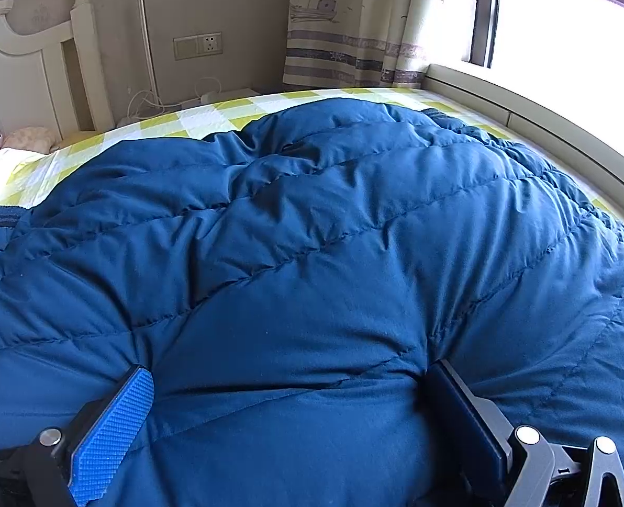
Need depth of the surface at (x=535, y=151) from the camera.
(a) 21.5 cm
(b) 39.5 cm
b
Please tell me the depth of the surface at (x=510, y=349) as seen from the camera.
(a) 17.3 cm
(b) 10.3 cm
b
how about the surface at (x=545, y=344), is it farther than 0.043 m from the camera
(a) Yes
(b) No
a
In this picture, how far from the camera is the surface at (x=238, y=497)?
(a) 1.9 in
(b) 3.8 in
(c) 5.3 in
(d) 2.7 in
d
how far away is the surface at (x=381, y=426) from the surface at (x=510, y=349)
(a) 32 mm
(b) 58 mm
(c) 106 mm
b
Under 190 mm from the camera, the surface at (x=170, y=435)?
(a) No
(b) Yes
b
